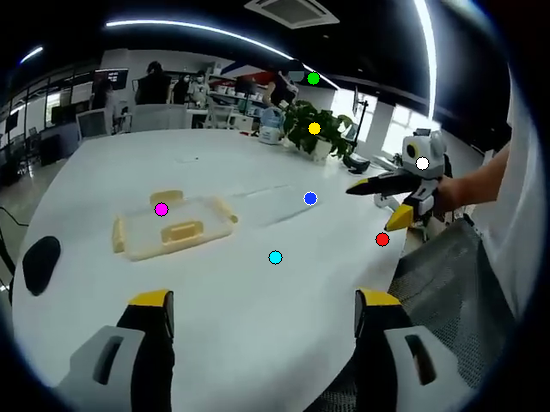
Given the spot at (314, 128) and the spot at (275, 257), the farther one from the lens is the spot at (314, 128).
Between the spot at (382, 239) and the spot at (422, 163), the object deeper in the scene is the spot at (382, 239).
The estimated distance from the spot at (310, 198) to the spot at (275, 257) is 0.242 meters.
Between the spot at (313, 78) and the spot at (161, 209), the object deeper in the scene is the spot at (313, 78).
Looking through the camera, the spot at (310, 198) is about 0.459 meters away.
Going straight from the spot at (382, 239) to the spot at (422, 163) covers 0.220 meters.
